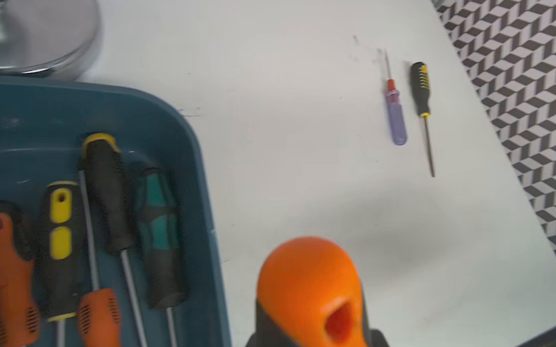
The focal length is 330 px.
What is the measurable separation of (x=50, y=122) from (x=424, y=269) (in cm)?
41.4

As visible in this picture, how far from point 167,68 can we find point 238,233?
0.572 ft

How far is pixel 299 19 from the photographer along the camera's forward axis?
487mm

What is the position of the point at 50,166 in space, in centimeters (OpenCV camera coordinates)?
(-17.1, -0.6, 26.6)

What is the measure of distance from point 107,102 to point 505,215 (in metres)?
0.615

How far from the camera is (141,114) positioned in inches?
10.30

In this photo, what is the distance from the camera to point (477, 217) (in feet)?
1.689

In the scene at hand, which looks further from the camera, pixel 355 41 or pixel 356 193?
pixel 355 41

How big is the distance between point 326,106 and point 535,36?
0.511 m

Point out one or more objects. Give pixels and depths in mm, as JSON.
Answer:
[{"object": "purple-handled screwdriver", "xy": [397, 119], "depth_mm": 479}, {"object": "orange-and-black screwdriver", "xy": [310, 296], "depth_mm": 71}, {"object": "dark teal storage box", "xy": [26, 94], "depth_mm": 223}]

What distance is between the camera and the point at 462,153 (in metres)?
0.566

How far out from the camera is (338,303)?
7.1 cm

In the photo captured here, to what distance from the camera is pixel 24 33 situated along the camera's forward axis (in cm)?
27.7

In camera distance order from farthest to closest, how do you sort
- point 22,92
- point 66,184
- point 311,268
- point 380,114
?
point 380,114
point 66,184
point 22,92
point 311,268

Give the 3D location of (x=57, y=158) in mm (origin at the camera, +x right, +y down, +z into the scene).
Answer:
(-168, -11, 269)

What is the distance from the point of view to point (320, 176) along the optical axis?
393mm

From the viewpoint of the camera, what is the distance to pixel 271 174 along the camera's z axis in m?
0.362

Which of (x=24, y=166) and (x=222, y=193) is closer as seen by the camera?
(x=24, y=166)
